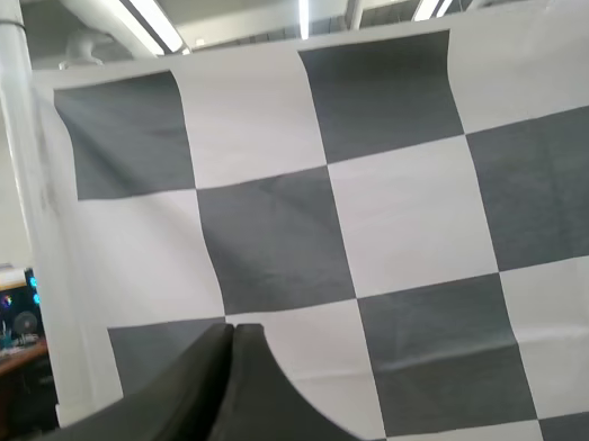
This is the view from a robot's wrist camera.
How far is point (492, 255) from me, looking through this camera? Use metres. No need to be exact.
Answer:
approximately 0.48 metres
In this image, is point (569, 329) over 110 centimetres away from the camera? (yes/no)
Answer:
no
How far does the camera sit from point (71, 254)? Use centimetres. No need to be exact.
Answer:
approximately 53 centimetres
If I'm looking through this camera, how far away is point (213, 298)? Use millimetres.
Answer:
approximately 507 millimetres
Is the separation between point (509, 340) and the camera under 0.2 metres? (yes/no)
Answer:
no
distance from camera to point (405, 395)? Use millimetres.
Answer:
approximately 472 millimetres
